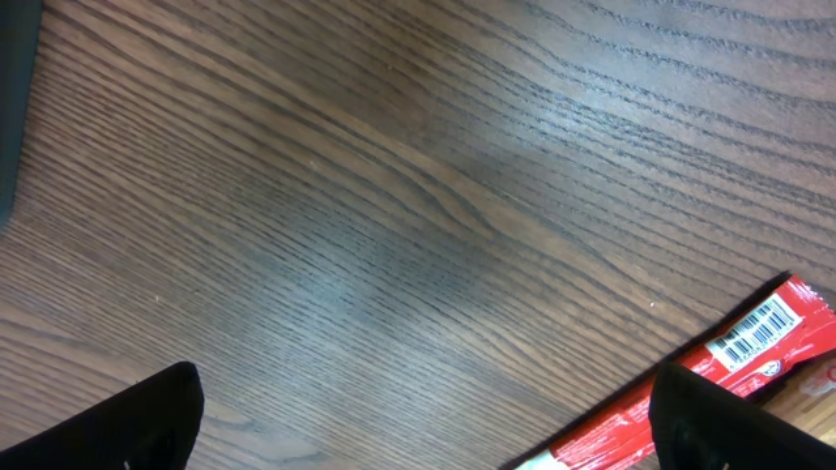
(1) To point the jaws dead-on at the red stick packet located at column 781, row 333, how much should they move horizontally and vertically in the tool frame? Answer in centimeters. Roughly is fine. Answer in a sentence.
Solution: To center the red stick packet located at column 781, row 333 on the tool axis, the gripper moves 15 cm to the right and 4 cm down.
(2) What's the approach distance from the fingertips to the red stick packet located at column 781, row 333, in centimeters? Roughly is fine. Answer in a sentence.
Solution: The red stick packet located at column 781, row 333 lies ahead of the gripper tips, along the gripper axis, by 6 cm.
